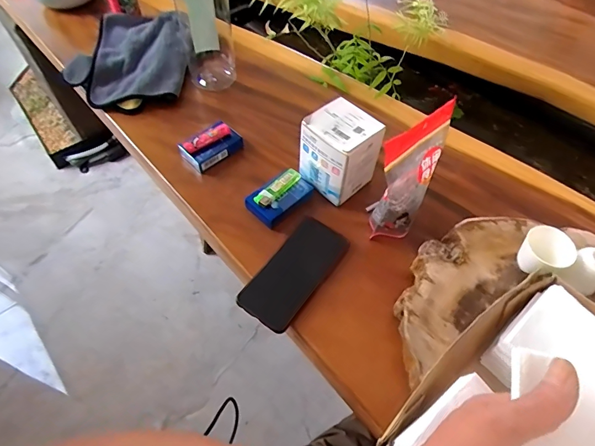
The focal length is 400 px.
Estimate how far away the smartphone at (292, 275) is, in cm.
52.2
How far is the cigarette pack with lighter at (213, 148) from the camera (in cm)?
64.5
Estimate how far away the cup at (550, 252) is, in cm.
47.7
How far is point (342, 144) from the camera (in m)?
0.538
